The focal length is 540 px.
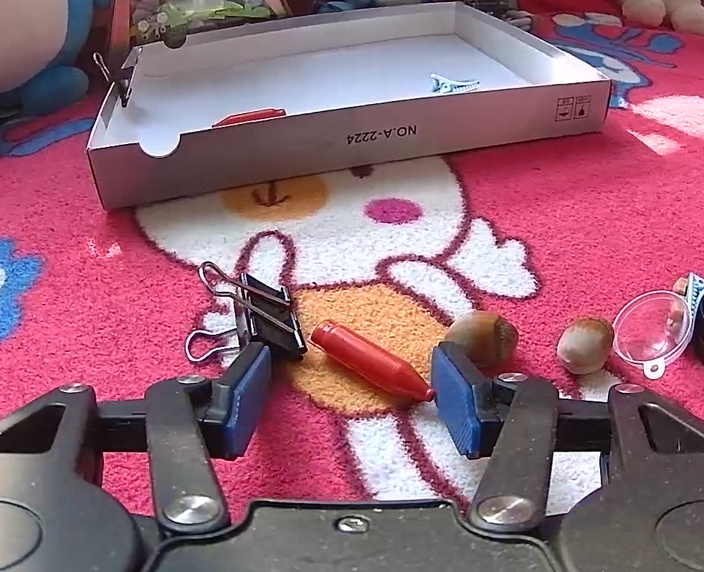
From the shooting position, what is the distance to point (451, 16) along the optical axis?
446 mm

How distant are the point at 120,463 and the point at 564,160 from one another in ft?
0.850

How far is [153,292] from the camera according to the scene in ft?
0.681

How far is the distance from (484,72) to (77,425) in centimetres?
38.1

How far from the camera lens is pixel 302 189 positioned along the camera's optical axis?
259 mm

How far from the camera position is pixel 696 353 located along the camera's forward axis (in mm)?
167

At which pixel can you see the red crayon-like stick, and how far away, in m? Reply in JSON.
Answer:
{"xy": [370, 363], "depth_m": 0.163}

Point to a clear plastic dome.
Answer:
(652, 331)

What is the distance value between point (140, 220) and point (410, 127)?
0.144 metres

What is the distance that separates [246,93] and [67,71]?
174 mm

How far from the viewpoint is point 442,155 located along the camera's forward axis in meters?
0.282

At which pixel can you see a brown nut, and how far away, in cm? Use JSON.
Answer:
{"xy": [483, 337], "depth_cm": 16.0}

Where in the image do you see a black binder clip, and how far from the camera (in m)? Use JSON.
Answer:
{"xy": [264, 315], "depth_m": 0.178}

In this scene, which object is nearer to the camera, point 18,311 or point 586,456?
point 586,456

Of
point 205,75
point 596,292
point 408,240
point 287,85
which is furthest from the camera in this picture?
point 205,75

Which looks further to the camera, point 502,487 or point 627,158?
point 627,158

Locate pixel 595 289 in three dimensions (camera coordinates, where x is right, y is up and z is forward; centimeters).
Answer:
(9.7, -0.3, 20.0)

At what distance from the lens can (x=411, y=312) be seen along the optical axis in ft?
0.636

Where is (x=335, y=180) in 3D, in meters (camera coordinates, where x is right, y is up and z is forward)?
(-0.008, 0.053, 0.265)

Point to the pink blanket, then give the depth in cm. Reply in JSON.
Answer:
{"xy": [605, 175], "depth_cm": 26.4}

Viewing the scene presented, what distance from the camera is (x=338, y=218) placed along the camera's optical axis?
0.241m

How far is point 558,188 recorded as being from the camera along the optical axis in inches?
10.04
